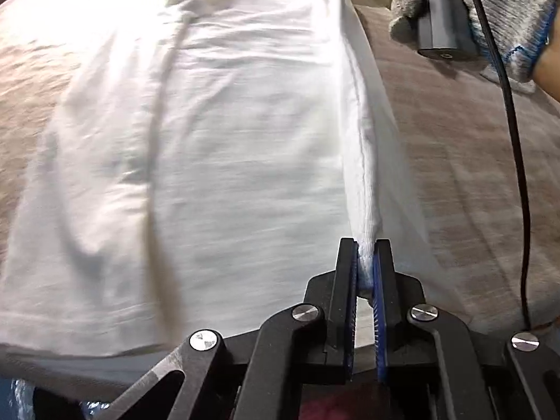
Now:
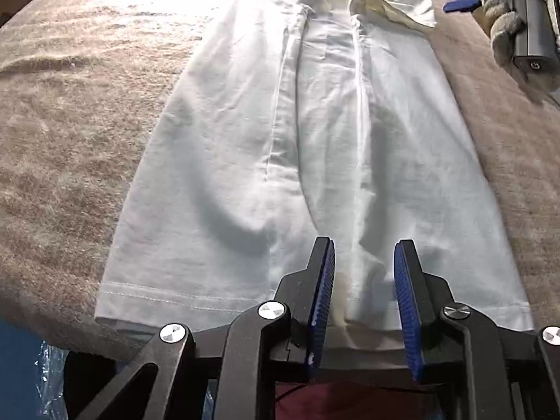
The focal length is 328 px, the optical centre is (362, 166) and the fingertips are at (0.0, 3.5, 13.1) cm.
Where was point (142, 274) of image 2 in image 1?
[21, 302]
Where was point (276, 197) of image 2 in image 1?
[113, 219]
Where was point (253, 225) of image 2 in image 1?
[94, 249]
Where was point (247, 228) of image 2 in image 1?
[89, 252]
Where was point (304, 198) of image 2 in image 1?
[146, 216]
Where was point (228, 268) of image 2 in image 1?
[81, 291]
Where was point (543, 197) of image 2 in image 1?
[451, 178]
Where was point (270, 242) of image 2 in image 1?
[104, 265]
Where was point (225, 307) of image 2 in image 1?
[79, 329]
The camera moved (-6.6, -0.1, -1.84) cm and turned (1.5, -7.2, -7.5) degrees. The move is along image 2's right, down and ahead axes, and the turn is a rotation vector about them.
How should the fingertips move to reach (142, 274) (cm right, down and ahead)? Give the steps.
In image 1: (21, 302)
Lens distortion: too large to triangulate
Depth by eye ≈ 11.9 cm
Right of the camera ≈ -10.1 cm
Down from the camera ≈ 4.9 cm
From the fingertips = (right, down, depth) − fingertips = (-10.1, 4.9, 11.9) − (0.0, 3.5, 13.1) = (-10.1, 1.4, -1.2) cm
Between the fingers? no
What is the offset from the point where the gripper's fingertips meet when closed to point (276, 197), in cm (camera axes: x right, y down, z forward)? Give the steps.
In image 1: (113, 219)
Lens distortion: too large to triangulate
Depth by eye ≈ 16.4 cm
Right of the camera = (x − centre x) × depth ÷ focal length = (276 − 362) × 16.4 ÷ 328 = -4.3 cm
Down from the camera = (y − centre y) × depth ÷ focal length = (197 − 166) × 16.4 ÷ 328 = 1.5 cm
From the fingertips = (right, down, depth) − fingertips = (-4.3, 1.5, 16.4) − (0.0, 3.5, 13.1) = (-4.3, -2.0, 3.3) cm
Between the fingers? no
